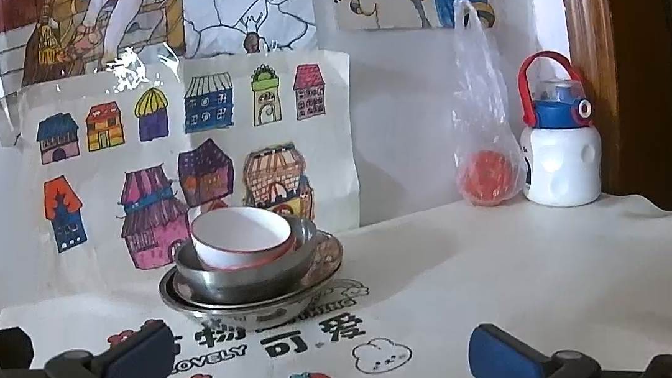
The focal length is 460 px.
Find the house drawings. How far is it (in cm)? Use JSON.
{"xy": [193, 157], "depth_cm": 47.3}
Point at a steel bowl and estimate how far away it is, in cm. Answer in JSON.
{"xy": [248, 275], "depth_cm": 34.7}
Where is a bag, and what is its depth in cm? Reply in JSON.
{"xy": [485, 132], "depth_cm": 51.5}
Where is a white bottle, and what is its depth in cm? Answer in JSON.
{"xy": [559, 151], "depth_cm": 49.9}
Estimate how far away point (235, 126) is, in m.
0.49
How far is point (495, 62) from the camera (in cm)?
51.1
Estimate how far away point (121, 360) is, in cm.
9.4
